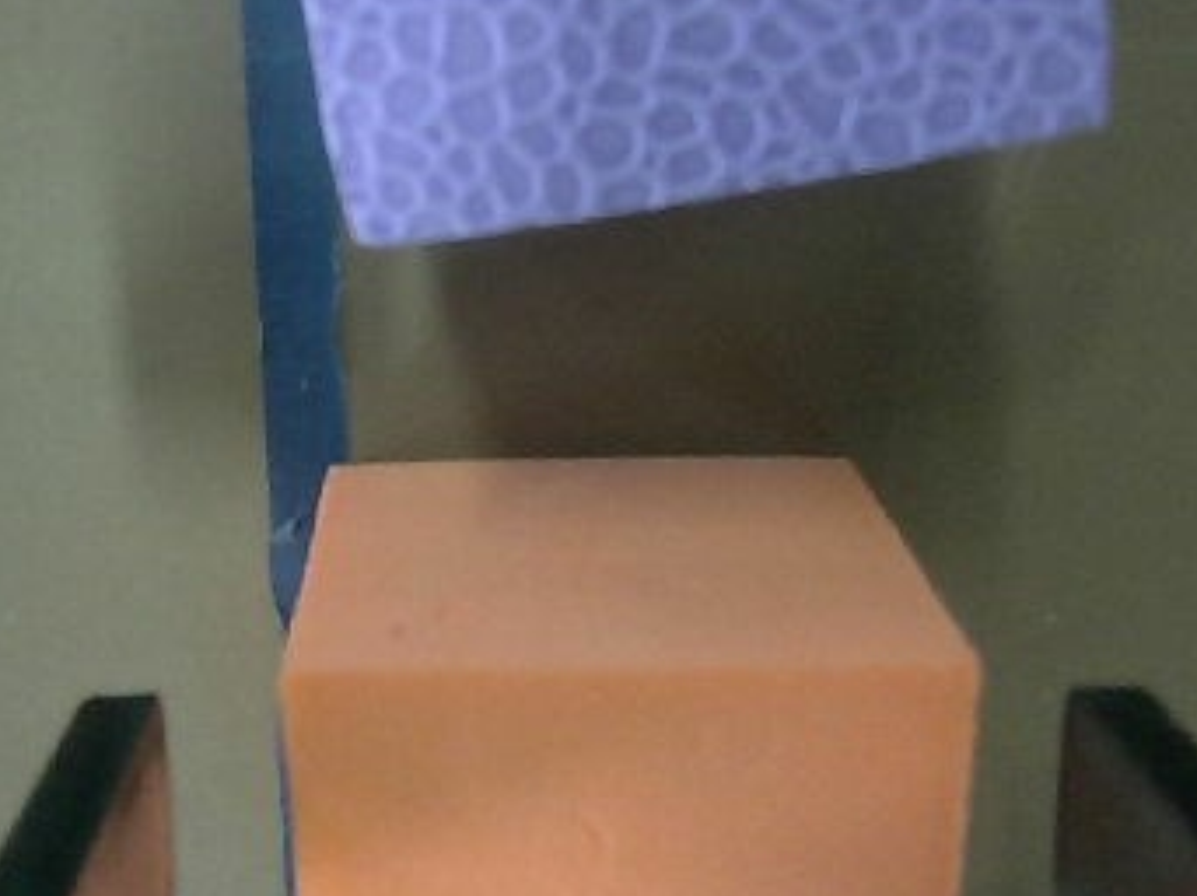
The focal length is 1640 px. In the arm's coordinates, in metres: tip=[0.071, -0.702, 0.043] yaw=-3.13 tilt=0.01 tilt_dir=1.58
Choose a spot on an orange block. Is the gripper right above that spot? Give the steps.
Orange block: at (628, 719)
Where the gripper would land: (615, 741)
Error right in the picture ≈ 0.000 m
Error up in the picture ≈ 0.011 m
Picture right, in the arm's axes = (cos(yaw), sin(yaw)) = (cos(-3.13), sin(-3.13)) = (-1.000, -0.012)
Picture up, in the arm's axes = (-sin(yaw), cos(yaw)) = (0.012, -1.000)
Move = error right · picture right + error up · picture up = 0.000 · (-1.000, -0.012) + 0.011 · (0.012, -1.000) = (0.000, -0.011) m
Target = tip + move = (0.071, -0.702) + (0.000, -0.011) = (0.071, -0.713) m
Distance to move = √(0.000² + (-0.011)²) = 0.011 m
Lined up (within 0.02 m)? 0.011 < 0.02, so yes
